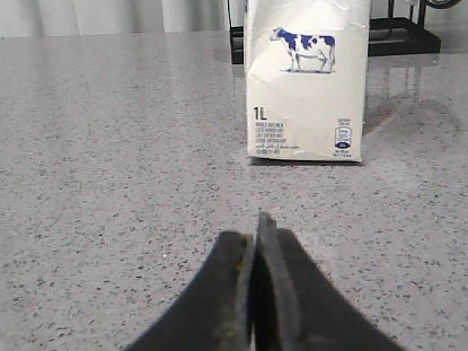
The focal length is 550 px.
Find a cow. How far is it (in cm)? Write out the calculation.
Position in the image: (301, 45)
Opposite edges: (299, 71), (305, 35)
Apparent size = √((305 − 299)² + (71 − 35)²) = 36 px
True size ≈ 2.2 cm
Depth = focal length × true size ÷ apparent size = 550 × 2.2 ÷ 36 = 33.6 cm
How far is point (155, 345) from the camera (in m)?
0.07
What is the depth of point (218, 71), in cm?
57.3
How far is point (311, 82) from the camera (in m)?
0.33
